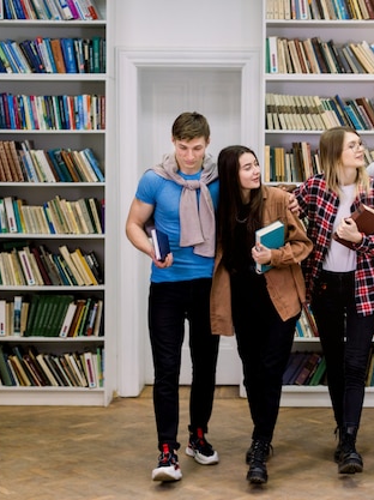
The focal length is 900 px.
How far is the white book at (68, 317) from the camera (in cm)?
569.9
